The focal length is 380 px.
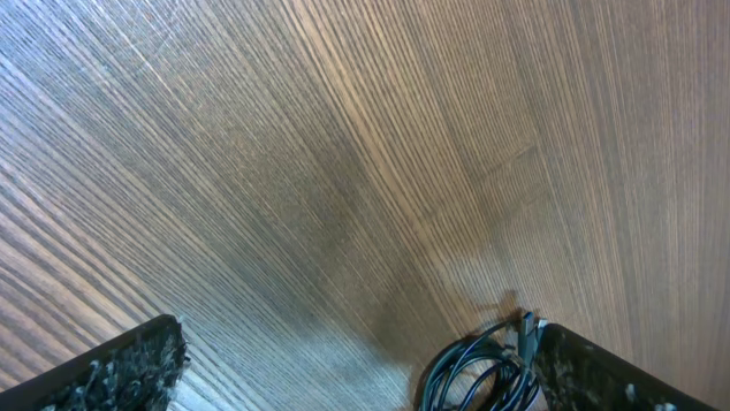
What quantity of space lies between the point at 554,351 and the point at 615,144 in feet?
0.736

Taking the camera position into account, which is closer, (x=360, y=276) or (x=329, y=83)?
(x=329, y=83)

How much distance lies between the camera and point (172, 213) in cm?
16.6

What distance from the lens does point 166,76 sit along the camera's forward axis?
5.78 inches

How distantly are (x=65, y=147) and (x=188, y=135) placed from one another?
0.044 metres

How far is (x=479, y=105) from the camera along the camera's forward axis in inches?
8.04

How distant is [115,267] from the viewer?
165 mm

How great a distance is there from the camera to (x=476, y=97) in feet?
0.661

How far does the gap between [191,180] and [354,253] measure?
91 millimetres

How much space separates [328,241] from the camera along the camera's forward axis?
0.200 metres

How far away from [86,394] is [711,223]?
1.503 feet

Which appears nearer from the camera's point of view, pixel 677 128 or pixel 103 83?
pixel 103 83

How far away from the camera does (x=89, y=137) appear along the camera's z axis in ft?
0.474

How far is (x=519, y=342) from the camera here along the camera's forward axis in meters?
0.284

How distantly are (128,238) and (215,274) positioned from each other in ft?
0.137

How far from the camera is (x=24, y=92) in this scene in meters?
0.133

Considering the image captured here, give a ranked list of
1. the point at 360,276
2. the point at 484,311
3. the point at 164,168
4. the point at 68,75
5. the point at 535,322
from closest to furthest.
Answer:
the point at 68,75
the point at 164,168
the point at 360,276
the point at 484,311
the point at 535,322

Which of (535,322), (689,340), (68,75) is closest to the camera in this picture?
(68,75)

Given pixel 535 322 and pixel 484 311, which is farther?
pixel 535 322

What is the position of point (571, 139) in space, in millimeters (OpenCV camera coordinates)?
(133, -42, 239)

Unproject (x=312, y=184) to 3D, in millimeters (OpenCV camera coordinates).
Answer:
(-26, -10, 185)

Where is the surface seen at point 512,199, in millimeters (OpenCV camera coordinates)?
(94, -4, 238)

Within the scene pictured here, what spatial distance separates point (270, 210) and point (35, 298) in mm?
105
